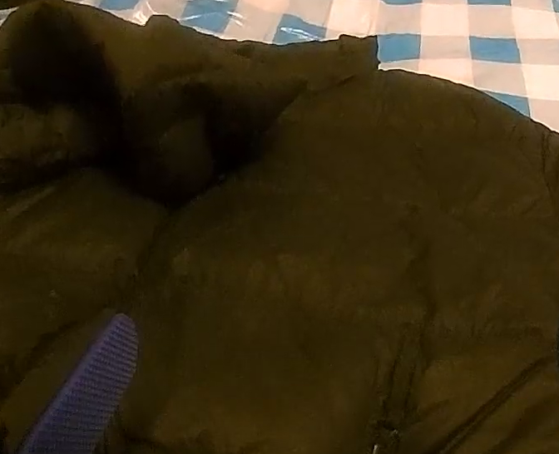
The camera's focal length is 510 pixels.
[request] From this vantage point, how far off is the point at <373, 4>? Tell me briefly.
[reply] The distance from the camera to the point at <373, 4> is 56.4 cm.
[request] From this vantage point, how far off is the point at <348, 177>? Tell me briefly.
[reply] The distance from the camera to the point at <348, 177> is 32.4 cm.
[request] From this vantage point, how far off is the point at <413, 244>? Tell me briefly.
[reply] The distance from the camera to the point at <413, 244> is 26.5 cm.
